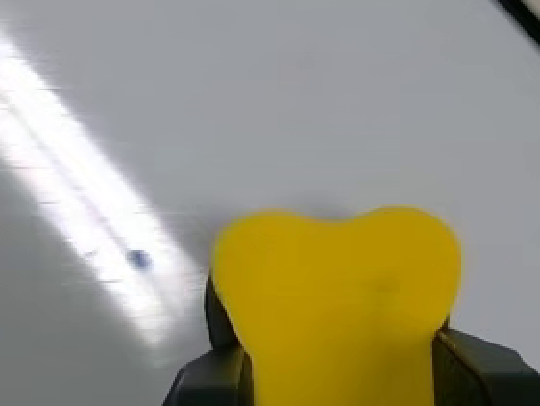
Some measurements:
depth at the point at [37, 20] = 14 centimeters.
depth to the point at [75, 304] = 12 centimeters.
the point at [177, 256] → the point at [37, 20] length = 5 centimeters.
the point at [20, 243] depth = 13 centimeters.
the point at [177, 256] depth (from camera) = 13 centimeters.
